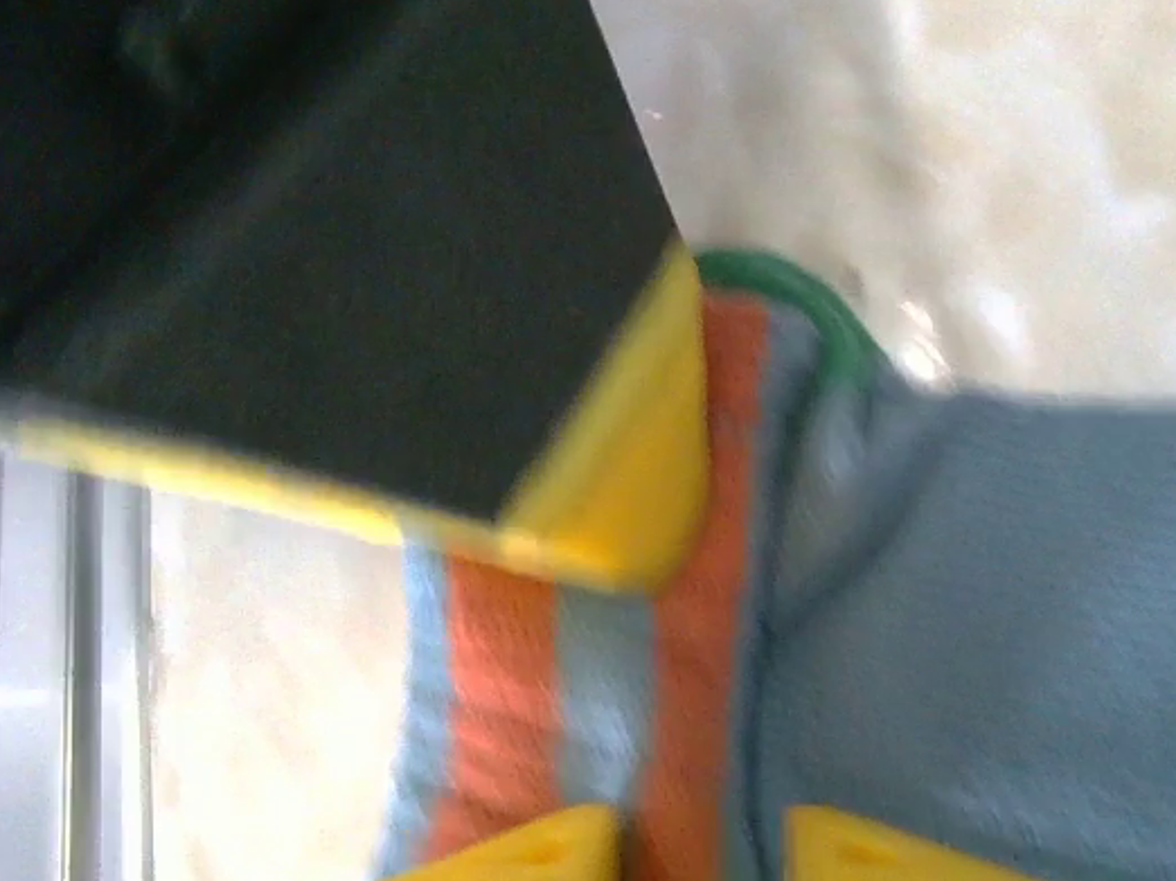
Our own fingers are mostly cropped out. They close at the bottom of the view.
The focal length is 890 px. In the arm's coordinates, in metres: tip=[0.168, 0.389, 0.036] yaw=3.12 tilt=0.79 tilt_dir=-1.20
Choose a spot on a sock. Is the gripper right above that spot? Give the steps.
Sock: at (1059, 623)
Spot straight below the gripper: (732, 846)
Gap right in the image ~ 0.037 m
Gap up in the image ~ 0.025 m
Image right, in the arm's axes = (cos(yaw), sin(yaw)) = (cos(3.12), sin(3.12)) = (-1.000, 0.022)
Image up, in the arm's axes = (-sin(yaw), cos(yaw)) = (-0.022, -1.000)
Move = gap right * image right + gap up * image up = 0.037 * (-1.000, 0.022) + 0.025 * (-0.022, -1.000) = (-0.038, -0.024) m
Target = tip + move = (0.168, 0.389) + (-0.038, -0.024) = (0.130, 0.365) m
Length of the move = sqrt((-0.038)**2 + (-0.024)**2) = 0.045 m
Lined up (within 0.02 m)? 0.045 >= 0.02, so no
